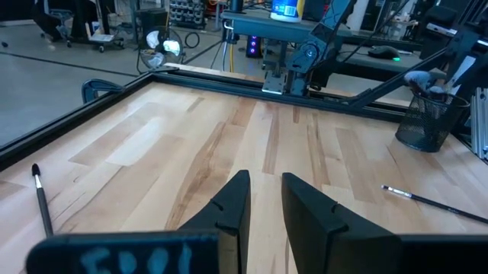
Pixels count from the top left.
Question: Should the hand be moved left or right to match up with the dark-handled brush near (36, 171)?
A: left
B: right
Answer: A

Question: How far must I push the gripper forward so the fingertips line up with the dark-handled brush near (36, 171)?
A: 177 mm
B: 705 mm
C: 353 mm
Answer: A

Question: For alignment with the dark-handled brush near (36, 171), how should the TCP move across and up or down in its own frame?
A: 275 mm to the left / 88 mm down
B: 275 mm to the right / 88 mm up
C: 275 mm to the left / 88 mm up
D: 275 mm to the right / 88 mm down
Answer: A

